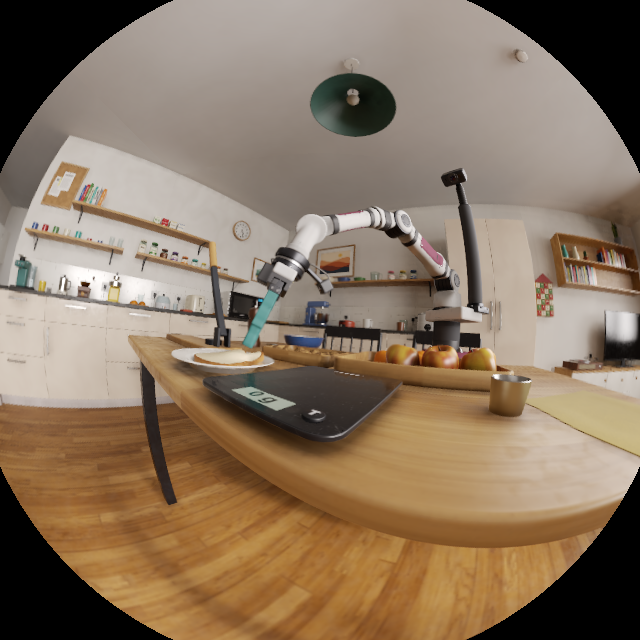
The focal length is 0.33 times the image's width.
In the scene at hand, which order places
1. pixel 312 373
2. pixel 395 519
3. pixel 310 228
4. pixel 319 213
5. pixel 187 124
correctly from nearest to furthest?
pixel 395 519
pixel 312 373
pixel 310 228
pixel 187 124
pixel 319 213

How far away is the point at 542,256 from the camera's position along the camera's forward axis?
55.81 inches

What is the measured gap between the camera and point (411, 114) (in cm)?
100.1

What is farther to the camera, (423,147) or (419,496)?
(423,147)

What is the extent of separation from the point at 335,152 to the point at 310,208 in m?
1.18

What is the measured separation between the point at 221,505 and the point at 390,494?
103.7 cm

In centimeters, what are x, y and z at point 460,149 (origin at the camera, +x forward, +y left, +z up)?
(119.4, -129.8, 157.5)

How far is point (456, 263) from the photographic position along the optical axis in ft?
5.46

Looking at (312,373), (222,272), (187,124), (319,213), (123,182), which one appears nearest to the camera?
(312,373)

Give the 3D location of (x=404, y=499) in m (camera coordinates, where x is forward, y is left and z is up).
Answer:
(0.072, -0.041, -0.088)

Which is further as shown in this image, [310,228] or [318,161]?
[318,161]

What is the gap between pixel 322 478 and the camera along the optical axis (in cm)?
9.3

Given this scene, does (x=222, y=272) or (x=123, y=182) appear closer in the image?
(x=123, y=182)

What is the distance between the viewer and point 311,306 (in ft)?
9.10

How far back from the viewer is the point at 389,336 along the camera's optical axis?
198.3cm

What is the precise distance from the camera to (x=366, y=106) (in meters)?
0.64

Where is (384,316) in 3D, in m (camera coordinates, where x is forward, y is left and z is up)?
(2.520, -0.791, 0.043)

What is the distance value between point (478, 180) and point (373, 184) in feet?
4.10

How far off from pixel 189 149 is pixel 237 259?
162.7 centimetres

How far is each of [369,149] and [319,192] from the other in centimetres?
96.0

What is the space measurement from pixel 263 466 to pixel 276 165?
8.293ft

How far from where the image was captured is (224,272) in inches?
97.59

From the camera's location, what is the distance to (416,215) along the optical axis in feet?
7.74
